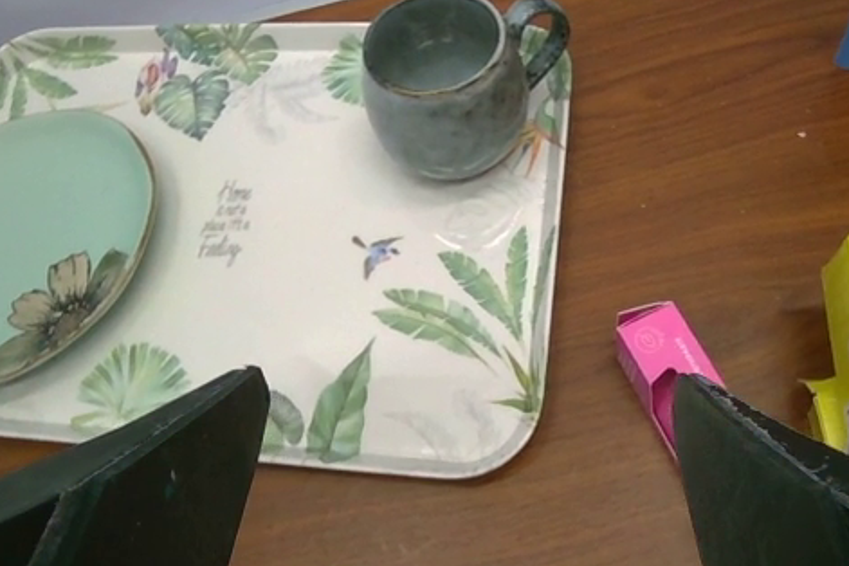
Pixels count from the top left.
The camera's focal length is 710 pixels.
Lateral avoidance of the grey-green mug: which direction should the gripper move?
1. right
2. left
1
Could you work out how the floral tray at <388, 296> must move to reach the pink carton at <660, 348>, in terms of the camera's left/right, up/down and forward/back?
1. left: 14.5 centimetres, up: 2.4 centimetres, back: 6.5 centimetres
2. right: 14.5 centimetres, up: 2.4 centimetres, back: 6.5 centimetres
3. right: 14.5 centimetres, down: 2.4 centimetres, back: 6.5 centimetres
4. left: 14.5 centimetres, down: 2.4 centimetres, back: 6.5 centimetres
3
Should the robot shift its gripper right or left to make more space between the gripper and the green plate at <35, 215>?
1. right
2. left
1
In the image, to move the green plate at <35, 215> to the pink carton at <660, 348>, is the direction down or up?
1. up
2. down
2
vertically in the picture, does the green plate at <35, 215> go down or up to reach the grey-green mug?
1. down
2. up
2
